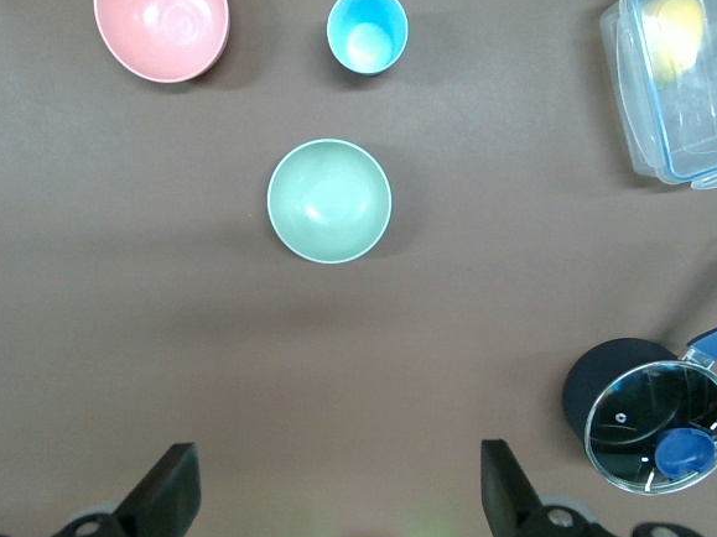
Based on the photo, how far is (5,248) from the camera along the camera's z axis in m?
0.610

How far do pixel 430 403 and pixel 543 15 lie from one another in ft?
1.596

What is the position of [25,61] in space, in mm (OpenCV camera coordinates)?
(-378, -236, 555)

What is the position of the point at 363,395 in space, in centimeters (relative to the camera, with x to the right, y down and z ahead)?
(0.7, 16.9, 63.7)

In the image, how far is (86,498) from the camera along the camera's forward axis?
69.8 centimetres

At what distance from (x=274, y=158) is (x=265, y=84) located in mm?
83

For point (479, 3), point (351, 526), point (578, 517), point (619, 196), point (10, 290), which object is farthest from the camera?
point (351, 526)

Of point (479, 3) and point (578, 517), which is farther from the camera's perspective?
point (479, 3)

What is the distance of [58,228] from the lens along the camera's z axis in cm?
60.1

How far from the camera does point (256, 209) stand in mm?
586

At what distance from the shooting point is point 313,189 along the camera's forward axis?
56.9cm

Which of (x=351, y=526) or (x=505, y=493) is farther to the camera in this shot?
(x=351, y=526)

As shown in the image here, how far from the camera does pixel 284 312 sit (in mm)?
615

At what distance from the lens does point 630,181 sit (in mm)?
555

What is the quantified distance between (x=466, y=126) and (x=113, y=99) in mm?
410

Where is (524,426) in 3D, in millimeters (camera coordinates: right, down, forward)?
(225, 214, 638)

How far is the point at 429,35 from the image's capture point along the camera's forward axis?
530mm

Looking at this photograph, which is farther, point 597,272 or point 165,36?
point 597,272

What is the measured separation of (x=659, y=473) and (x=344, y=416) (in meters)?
0.389

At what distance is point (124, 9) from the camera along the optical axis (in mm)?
525

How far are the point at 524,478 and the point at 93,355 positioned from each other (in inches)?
25.79

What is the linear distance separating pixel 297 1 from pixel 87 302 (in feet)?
1.477

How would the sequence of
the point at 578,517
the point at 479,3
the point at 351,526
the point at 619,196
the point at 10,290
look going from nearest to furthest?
the point at 578,517 → the point at 479,3 → the point at 619,196 → the point at 10,290 → the point at 351,526
